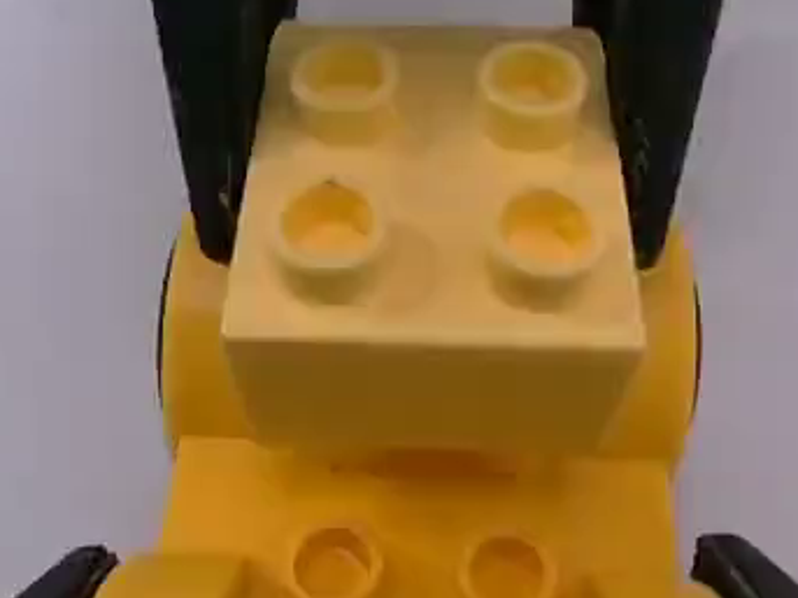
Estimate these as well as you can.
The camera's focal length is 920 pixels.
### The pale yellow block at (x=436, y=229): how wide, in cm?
3.2

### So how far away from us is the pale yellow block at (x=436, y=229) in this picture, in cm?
7.4

